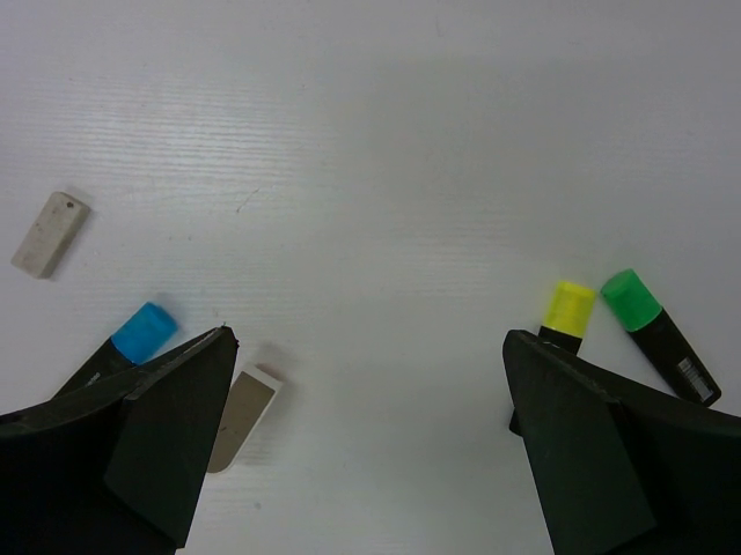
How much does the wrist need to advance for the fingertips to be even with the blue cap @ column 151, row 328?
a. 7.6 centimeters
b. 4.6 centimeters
a
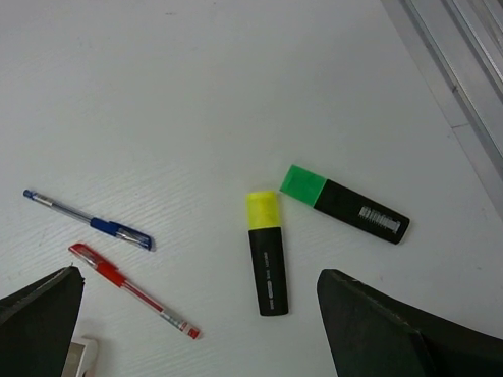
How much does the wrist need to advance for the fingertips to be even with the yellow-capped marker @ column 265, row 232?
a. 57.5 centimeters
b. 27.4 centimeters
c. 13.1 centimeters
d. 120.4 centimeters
c
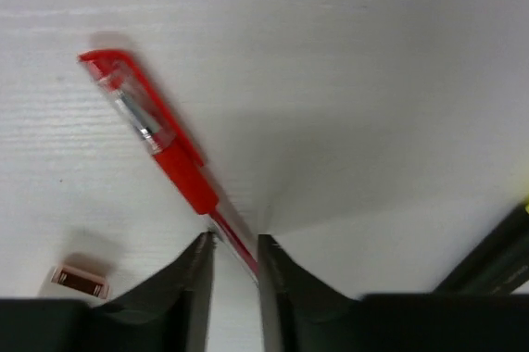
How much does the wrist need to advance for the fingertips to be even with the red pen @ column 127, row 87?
1.4 centimeters
